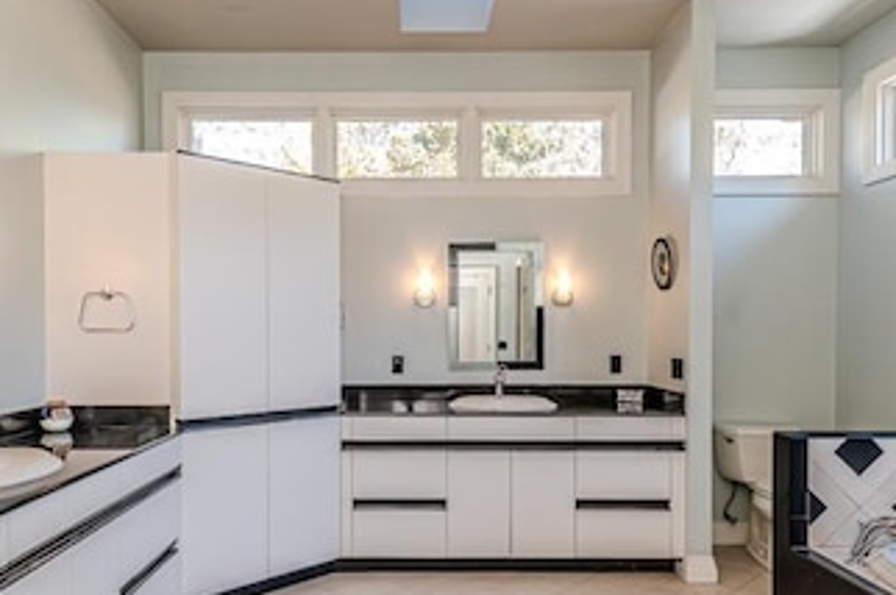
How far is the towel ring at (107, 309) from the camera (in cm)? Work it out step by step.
Edges: (78, 315), (137, 315)
True span ≈ 27.0 cm
Span in pixels = 137 - 78 = 59 px
Focal length ≈ 690 px
Distance from the camera = focal length × true span / span in pixels = 690 × 27.0 / 59 = 315.8 cm
